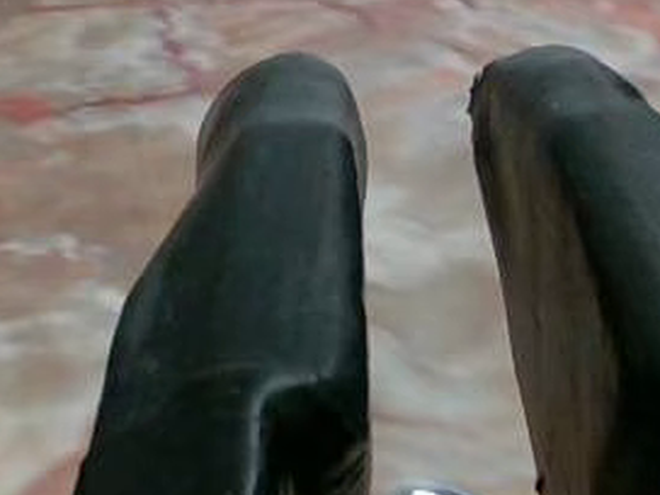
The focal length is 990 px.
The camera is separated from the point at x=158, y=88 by 62 cm.
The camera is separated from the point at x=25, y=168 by 53 cm.
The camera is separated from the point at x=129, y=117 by 58 cm.
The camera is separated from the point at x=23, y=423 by 35 cm.
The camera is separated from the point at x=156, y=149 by 54 cm.
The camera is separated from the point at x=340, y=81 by 9 cm.
